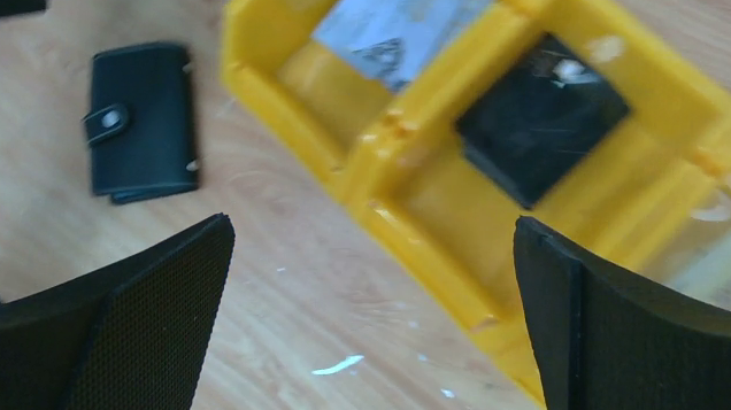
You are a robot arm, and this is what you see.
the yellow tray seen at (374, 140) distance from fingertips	0.110 metres
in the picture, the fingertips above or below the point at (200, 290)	above
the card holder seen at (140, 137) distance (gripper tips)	0.258 metres
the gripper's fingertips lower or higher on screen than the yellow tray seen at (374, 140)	lower
